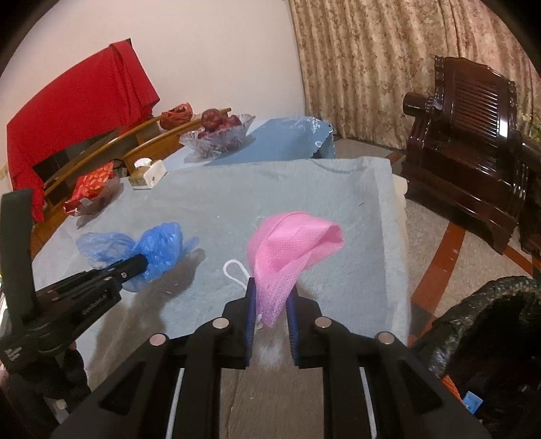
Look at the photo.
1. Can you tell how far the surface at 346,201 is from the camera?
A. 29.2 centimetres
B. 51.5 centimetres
A
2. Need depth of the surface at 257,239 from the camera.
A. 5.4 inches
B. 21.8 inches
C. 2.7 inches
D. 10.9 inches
A
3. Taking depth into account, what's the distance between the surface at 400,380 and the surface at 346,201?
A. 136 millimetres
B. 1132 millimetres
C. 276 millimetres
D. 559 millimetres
C
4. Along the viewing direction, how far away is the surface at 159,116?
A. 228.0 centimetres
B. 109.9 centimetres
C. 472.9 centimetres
B
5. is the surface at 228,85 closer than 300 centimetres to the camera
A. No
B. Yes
B
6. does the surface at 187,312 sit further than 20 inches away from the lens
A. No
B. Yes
A
